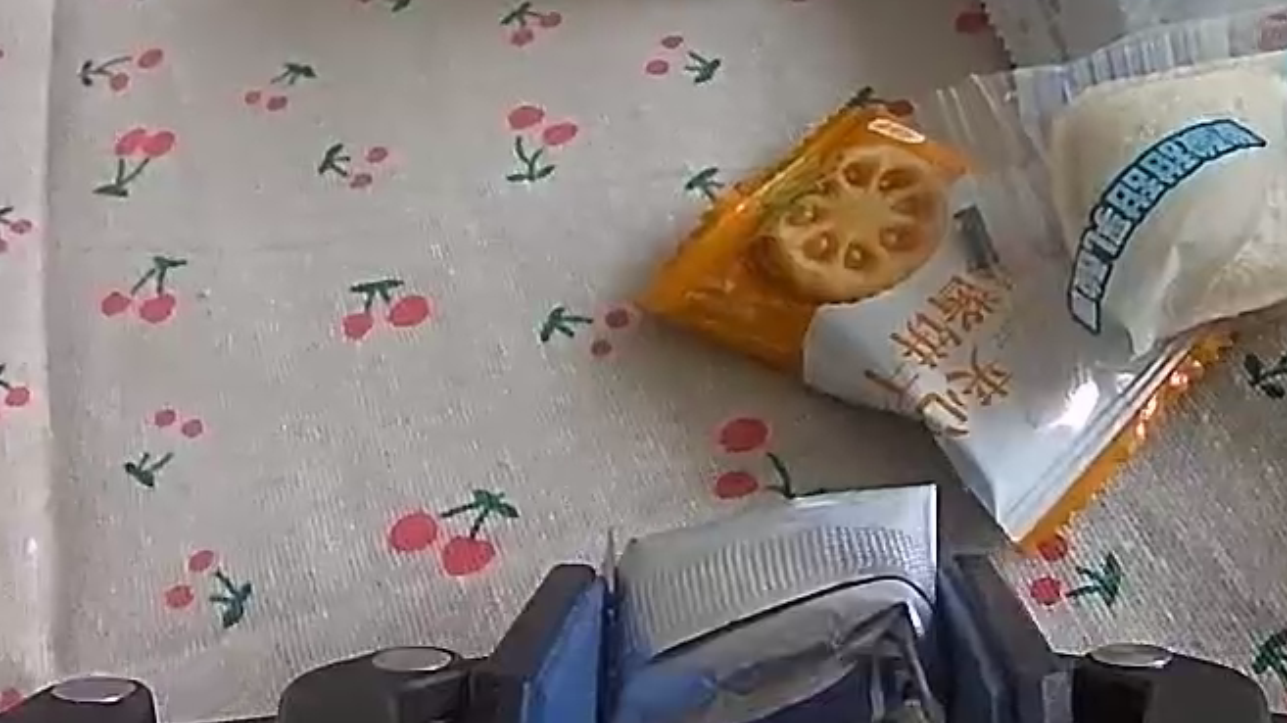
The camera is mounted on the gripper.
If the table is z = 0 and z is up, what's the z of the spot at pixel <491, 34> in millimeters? 0
